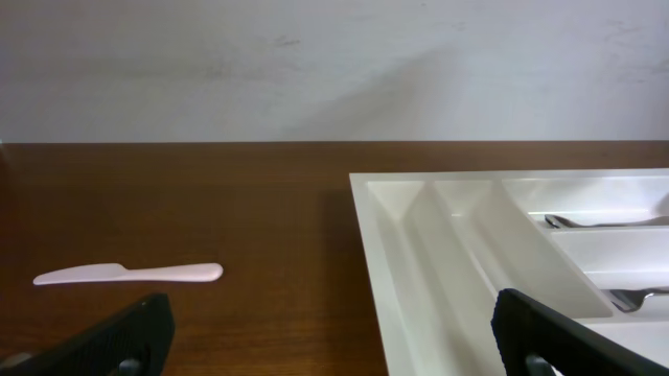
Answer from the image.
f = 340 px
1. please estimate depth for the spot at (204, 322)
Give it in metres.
That's 0.288 m.
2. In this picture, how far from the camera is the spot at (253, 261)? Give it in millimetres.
Estimated at 351 mm.
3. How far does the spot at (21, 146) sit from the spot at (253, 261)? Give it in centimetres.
My estimate is 52.4 cm.
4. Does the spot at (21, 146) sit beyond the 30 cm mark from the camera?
yes
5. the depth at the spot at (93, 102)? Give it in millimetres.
The camera is 554 mm from the spot at (93, 102).
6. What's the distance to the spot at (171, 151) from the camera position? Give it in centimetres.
Roughly 56.5 cm.
